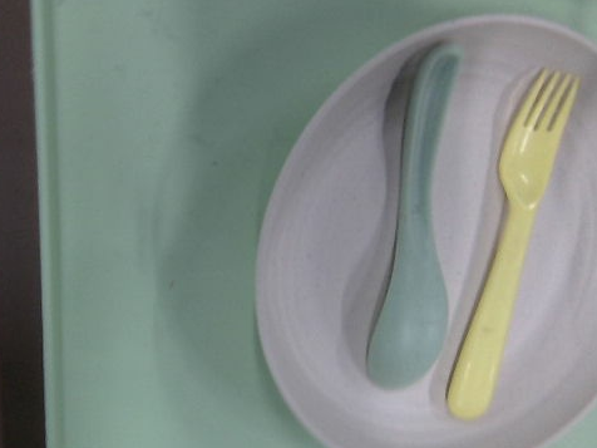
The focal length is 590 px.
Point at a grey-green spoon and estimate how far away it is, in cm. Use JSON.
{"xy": [408, 335], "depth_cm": 26.3}
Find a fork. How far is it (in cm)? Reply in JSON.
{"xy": [536, 129], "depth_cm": 25.0}
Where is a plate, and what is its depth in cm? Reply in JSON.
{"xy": [326, 236], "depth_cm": 24.0}
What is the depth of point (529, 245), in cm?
27.4
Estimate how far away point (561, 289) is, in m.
0.285
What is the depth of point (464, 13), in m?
0.242
